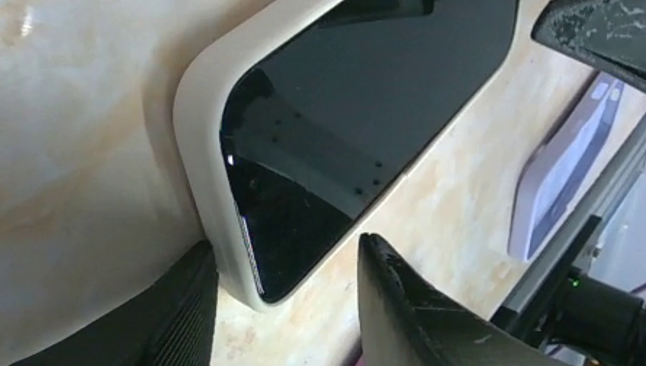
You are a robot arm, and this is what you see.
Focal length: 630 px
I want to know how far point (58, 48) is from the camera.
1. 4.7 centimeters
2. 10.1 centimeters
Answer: 2
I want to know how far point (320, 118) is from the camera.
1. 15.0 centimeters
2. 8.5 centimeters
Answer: 1
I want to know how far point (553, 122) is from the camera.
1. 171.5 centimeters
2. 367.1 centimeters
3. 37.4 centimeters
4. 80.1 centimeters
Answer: 3
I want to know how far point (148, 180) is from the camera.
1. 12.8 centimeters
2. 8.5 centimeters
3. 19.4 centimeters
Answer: 1
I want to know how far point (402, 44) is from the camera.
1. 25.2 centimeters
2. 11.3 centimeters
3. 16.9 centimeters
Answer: 3
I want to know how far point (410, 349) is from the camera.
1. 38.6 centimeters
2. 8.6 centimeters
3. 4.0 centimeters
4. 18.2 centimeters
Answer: 2
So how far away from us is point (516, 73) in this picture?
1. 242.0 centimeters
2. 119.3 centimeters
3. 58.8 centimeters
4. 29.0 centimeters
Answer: 4
